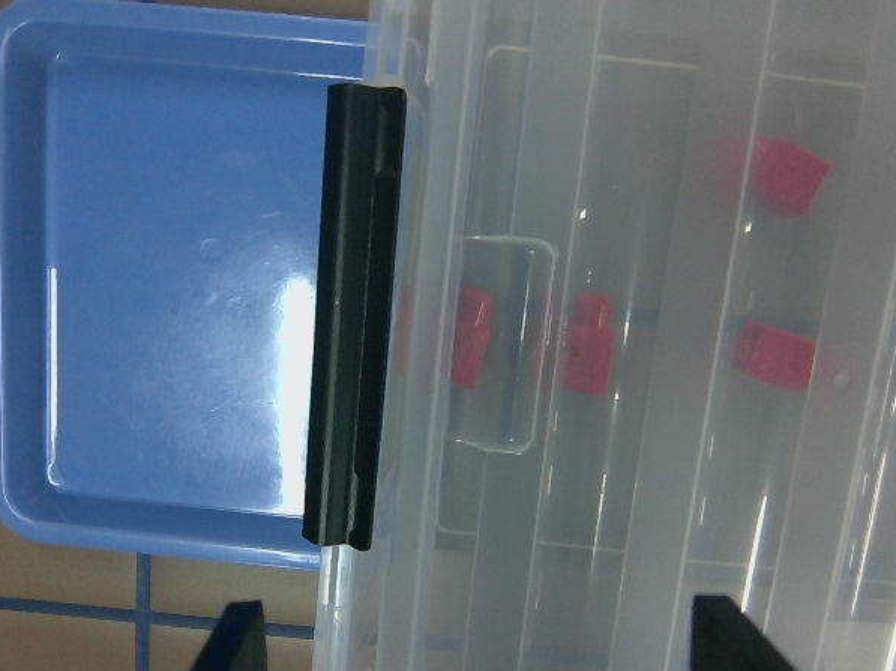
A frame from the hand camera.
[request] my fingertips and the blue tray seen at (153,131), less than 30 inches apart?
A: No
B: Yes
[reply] B: Yes
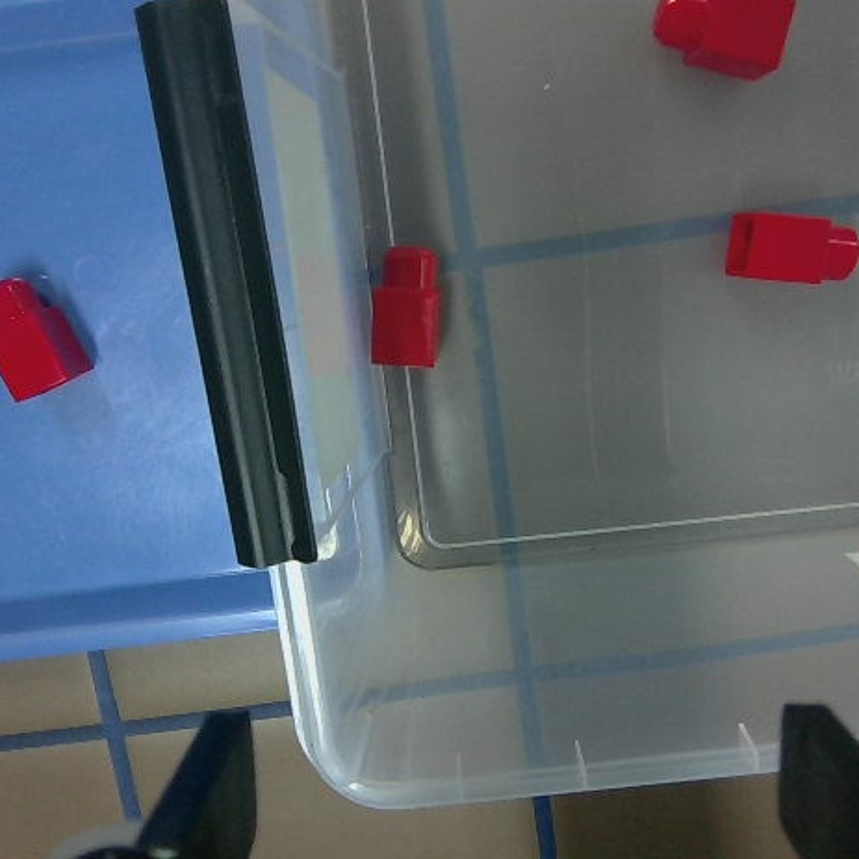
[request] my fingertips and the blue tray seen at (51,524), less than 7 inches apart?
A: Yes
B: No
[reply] B: No
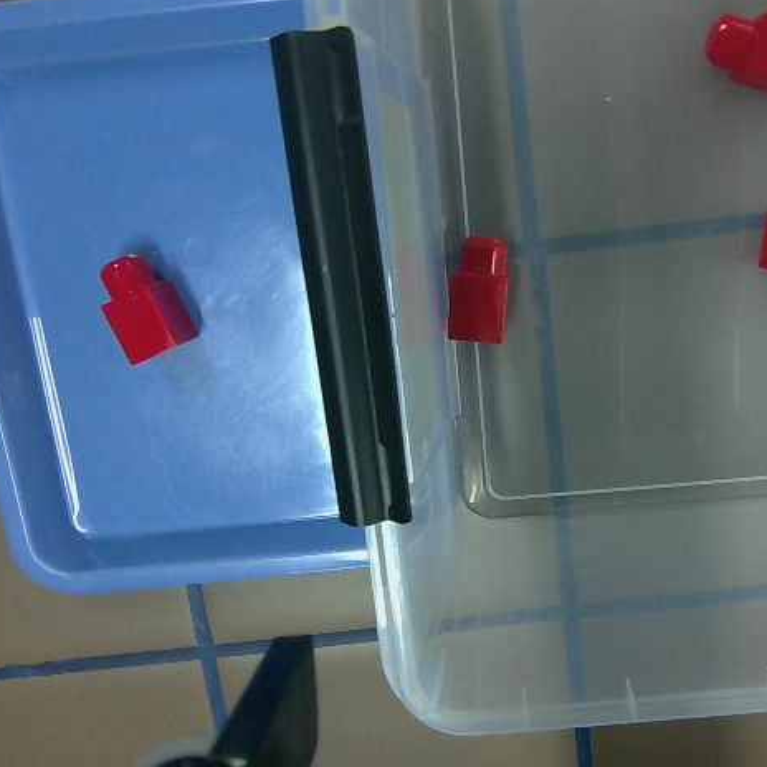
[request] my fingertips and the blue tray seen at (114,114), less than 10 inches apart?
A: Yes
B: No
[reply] B: No
